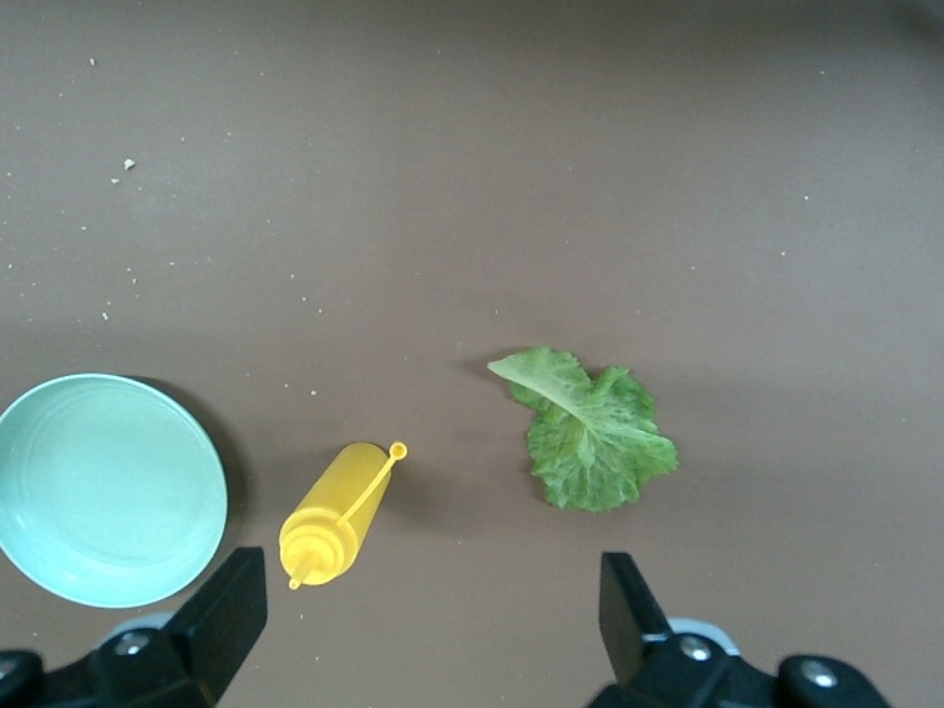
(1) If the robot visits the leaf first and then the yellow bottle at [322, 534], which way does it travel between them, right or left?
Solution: left
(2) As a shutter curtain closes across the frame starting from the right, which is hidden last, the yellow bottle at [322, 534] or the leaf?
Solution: the yellow bottle
